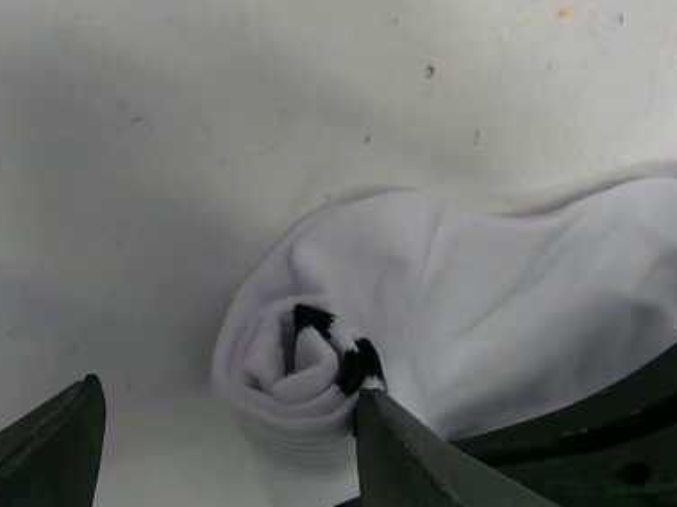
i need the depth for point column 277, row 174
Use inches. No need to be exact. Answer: 7in
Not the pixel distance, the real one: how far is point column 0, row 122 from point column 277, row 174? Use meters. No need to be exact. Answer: 0.06m
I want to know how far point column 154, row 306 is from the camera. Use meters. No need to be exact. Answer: 0.17m
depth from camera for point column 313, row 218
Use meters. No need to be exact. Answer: 0.18m
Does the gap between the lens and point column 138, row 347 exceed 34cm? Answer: No
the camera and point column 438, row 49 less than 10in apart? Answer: Yes
